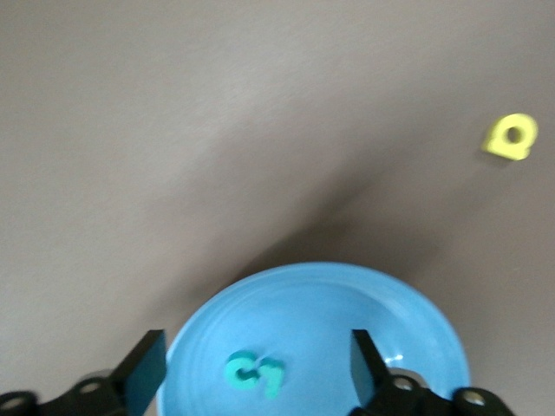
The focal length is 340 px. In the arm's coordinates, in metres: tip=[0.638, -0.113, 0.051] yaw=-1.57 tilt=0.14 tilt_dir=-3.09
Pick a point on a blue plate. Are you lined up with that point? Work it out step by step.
Blue plate: at (293, 314)
Going straight down, the gripper lands at: (263, 293)
Error right in the image ≈ 0.019 m
Error up in the image ≈ -0.017 m
Image right, in the arm's axes = (cos(yaw), sin(yaw)) = (cos(-1.57), sin(-1.57)) = (0.001, -1.000)
Image up, in the arm's axes = (-sin(yaw), cos(yaw)) = (1.000, 0.001)
Move = error right * image right + error up * image up = 0.019 * (0.001, -1.000) + (-0.017) * (1.000, 0.001) = (-0.017, -0.019) m
Goal = tip + move = (0.638, -0.113) + (-0.017, -0.019) = (0.621, -0.132) m
Length of the move = sqrt((-0.017)^2 + (-0.019)^2) = 0.025 m
Lined up (within 0.02 m)? 0.025 >= 0.02, so no
